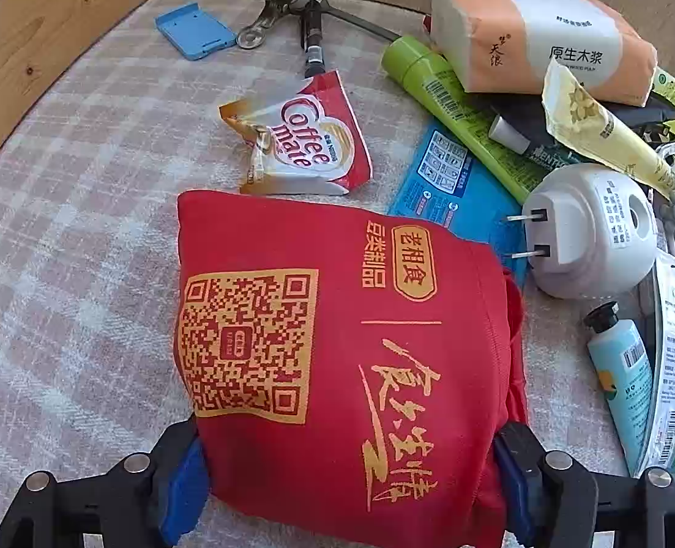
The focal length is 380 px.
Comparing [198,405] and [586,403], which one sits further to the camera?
[586,403]

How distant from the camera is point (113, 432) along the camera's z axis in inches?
4.31

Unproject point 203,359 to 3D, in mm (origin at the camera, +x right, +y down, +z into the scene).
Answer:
(-33, 21, 86)

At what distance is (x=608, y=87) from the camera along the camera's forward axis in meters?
0.134

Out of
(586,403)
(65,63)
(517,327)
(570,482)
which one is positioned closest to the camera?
(570,482)

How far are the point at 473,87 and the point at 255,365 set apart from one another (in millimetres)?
151

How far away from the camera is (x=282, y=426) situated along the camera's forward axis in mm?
81

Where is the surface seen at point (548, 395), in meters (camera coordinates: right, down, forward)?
(0.083, 0.048, 0.127)

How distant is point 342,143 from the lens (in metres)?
0.159

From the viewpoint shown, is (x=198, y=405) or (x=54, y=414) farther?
(x=54, y=414)

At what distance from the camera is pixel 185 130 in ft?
0.550

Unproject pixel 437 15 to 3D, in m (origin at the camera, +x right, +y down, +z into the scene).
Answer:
(0.053, -0.143, 0.166)

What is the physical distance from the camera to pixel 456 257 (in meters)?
0.100

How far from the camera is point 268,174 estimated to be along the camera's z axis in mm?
147

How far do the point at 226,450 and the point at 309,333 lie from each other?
3.8cm

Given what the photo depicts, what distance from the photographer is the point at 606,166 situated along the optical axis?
106mm

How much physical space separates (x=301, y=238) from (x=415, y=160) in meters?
0.085

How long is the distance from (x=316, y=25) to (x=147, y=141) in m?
0.125

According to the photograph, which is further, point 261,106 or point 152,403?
point 261,106

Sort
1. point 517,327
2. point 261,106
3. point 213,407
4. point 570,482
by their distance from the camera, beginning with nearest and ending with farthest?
point 570,482 → point 213,407 → point 517,327 → point 261,106

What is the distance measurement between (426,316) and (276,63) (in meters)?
0.179

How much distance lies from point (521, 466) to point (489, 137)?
0.470 feet

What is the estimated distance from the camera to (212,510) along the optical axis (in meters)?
0.103
